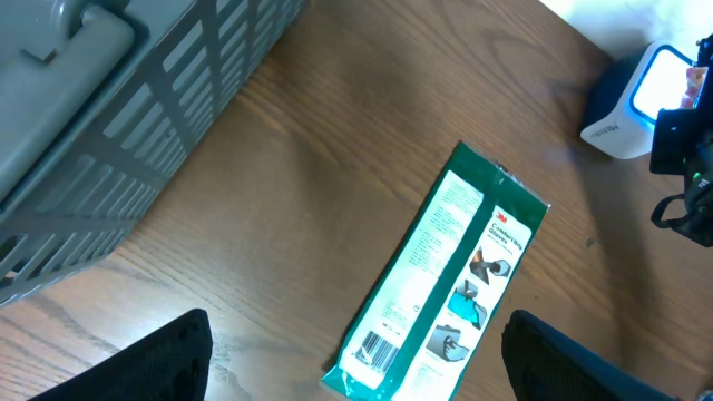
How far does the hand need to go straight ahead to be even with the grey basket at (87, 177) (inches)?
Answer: 2.6 inches
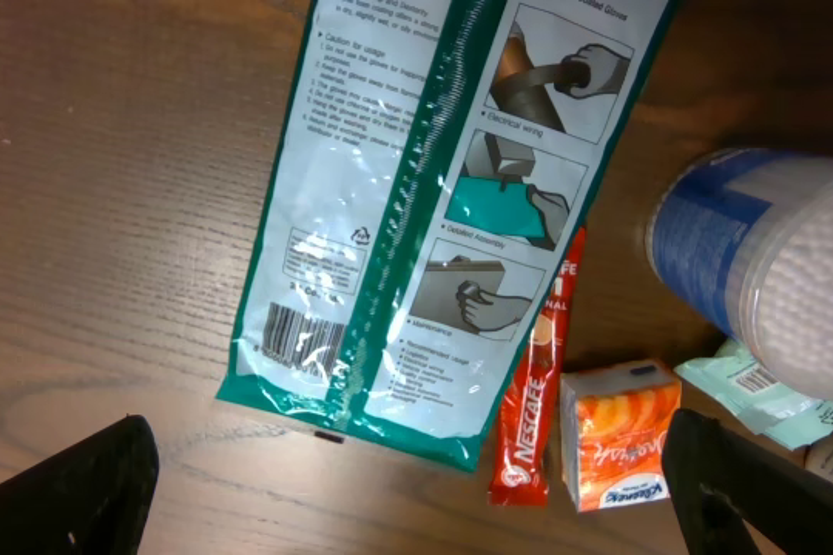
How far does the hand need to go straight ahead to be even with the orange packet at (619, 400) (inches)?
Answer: 4.6 inches
